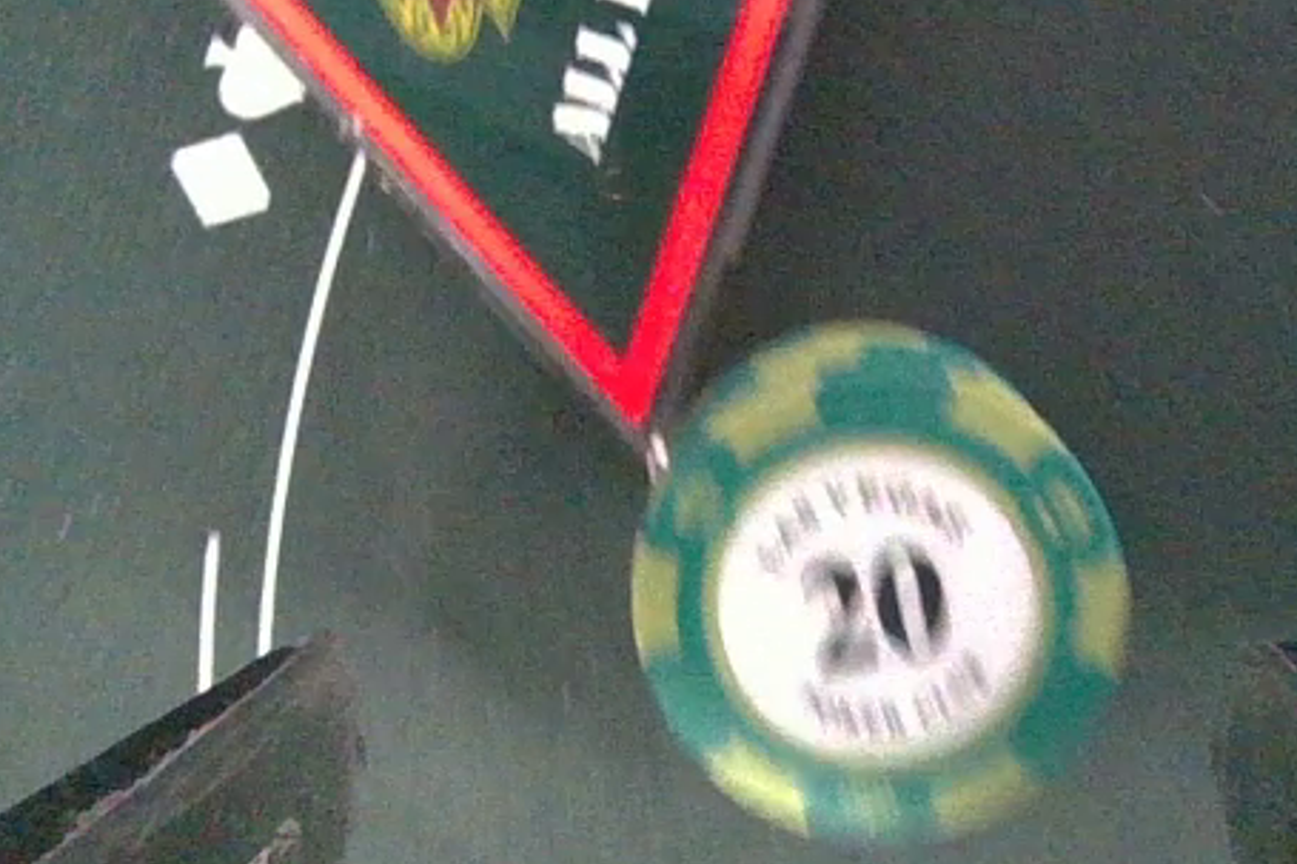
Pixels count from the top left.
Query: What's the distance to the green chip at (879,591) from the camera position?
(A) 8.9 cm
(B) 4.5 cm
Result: A
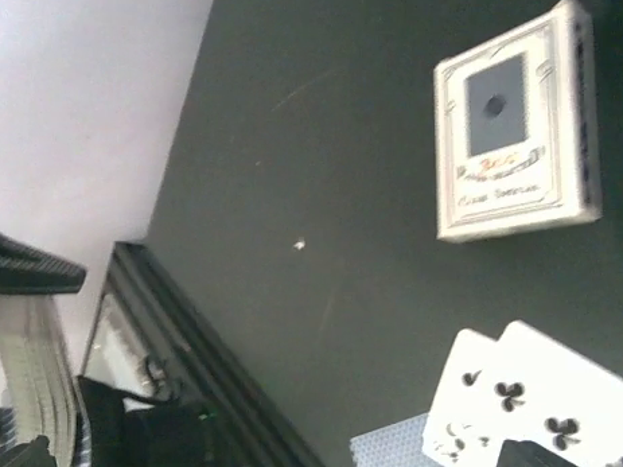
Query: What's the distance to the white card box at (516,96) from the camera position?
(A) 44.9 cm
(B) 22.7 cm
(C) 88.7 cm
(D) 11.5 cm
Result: B
